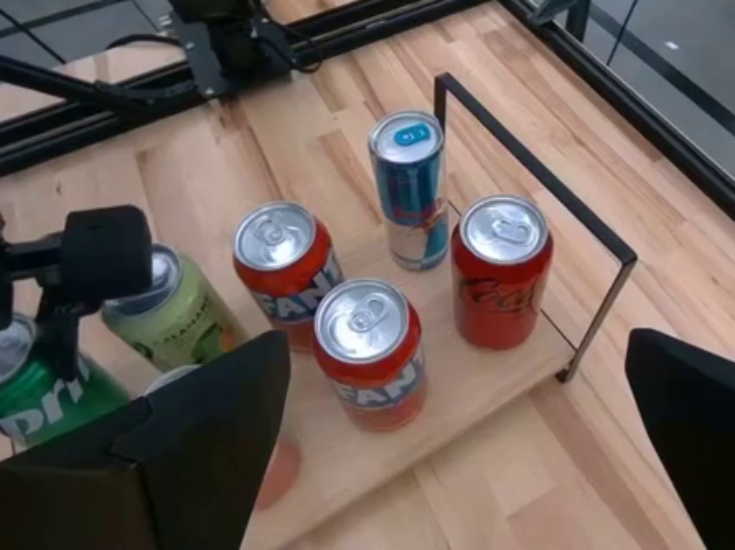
If the robot moves its gripper to the right, does the gripper move toward the slim blue-and-silver can at (411,190)? Return a boolean.
Answer: False
Which sideways direction, as seen in the image, moves the gripper away from the red can at (501,270)?
Answer: Left.
If the gripper moves 15 cm straight forward, do its fingertips overshoot the position level with the red can at (501,270)? Return a boolean.
Answer: False
